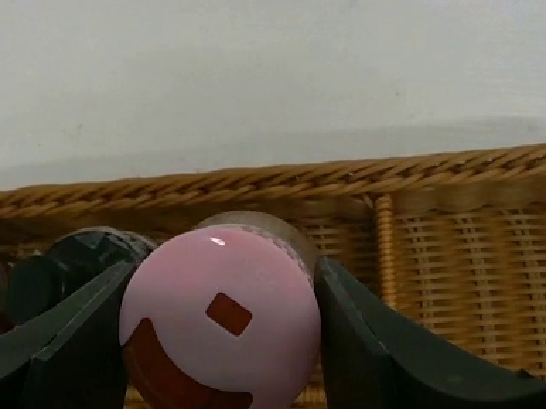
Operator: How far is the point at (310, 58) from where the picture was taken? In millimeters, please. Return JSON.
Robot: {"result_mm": 353}
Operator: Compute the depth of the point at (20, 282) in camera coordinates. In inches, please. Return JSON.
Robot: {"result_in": 7.8}
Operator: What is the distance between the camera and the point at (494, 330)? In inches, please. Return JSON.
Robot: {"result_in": 11.4}
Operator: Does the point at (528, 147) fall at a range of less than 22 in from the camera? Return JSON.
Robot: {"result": true}
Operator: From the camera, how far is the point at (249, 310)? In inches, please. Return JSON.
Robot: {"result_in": 5.0}
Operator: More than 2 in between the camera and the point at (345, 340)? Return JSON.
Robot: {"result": true}
